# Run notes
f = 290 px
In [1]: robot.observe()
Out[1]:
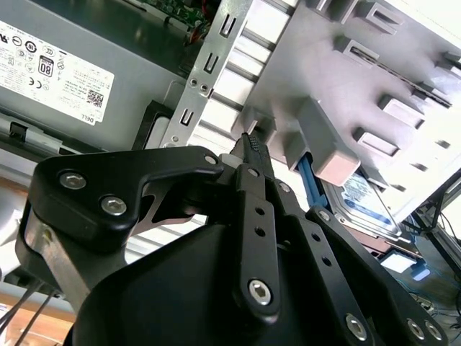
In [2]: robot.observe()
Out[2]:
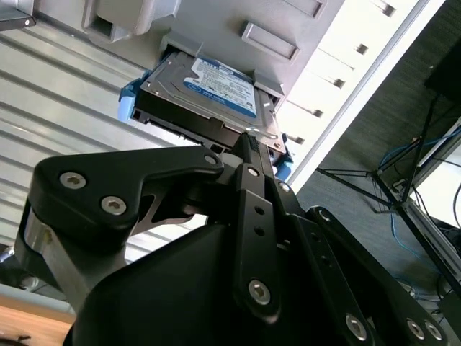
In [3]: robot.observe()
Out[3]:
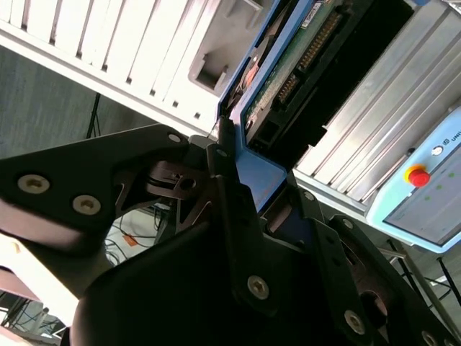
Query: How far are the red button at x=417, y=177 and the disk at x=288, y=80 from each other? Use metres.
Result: 0.442
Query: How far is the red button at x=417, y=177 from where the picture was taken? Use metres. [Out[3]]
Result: 0.459
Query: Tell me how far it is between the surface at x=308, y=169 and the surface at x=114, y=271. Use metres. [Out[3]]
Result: 0.489
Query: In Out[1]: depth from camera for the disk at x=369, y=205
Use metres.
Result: 0.297
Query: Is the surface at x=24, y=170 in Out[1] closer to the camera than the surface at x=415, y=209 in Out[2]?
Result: Yep.
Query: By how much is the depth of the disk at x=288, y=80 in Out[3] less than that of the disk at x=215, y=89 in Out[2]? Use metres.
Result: 0.097
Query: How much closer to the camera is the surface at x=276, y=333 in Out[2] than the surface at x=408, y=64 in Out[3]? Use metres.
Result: 0.361
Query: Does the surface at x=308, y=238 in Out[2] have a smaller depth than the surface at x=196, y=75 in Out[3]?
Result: Yep.
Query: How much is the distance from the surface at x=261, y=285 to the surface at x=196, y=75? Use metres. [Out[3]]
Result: 0.370
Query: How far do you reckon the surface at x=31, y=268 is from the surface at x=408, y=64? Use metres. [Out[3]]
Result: 0.511
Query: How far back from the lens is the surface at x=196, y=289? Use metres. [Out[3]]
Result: 0.068
